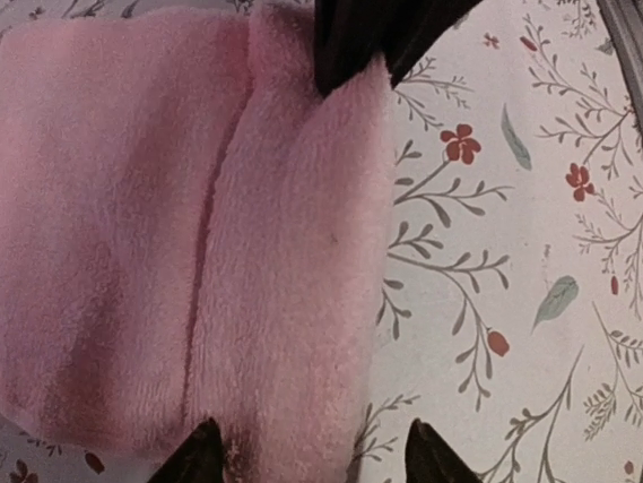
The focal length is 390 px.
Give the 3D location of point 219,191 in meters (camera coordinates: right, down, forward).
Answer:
(-0.030, -0.015, 0.111)

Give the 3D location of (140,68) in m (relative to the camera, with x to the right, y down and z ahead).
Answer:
(-0.068, -0.066, 0.125)

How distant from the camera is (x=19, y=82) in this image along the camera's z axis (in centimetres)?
12.1

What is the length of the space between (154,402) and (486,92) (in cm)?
17.7

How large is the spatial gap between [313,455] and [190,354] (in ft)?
0.154

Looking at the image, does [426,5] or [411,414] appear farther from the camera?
[411,414]

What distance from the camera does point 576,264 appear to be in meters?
0.137

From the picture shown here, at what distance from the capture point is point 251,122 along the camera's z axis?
11.0cm

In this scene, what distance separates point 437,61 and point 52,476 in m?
0.228

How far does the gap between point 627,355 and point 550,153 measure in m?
0.098

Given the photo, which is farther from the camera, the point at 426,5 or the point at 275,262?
the point at 275,262

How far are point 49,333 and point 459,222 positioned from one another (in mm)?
148

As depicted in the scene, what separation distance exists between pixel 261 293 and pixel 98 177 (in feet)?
0.239

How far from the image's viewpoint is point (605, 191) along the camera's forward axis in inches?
5.83

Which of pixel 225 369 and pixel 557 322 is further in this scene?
pixel 557 322

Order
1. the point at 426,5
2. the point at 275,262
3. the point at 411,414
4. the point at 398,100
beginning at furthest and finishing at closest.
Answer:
the point at 398,100 → the point at 411,414 → the point at 275,262 → the point at 426,5

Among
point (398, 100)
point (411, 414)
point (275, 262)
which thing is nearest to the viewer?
point (275, 262)

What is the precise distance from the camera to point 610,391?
0.125m

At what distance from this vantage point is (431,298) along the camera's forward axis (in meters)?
0.127

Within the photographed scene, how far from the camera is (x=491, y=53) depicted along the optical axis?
0.159 meters

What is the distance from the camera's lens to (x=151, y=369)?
0.345 feet

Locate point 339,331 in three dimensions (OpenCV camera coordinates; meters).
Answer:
(0.004, 0.021, 0.088)

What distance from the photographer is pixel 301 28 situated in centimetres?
10.9
